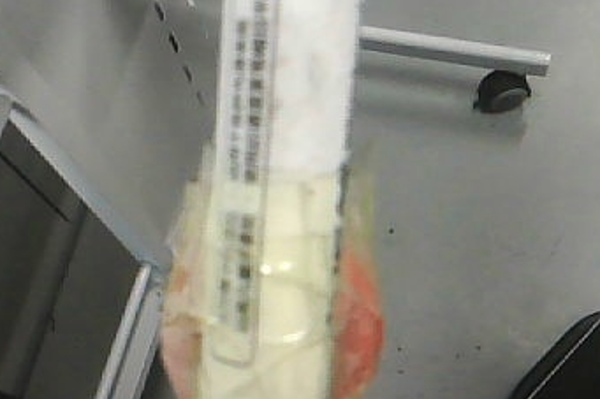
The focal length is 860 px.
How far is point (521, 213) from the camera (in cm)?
111.0
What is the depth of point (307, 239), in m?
0.091
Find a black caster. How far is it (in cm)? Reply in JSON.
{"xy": [504, 92], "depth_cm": 113.0}
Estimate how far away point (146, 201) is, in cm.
64.1
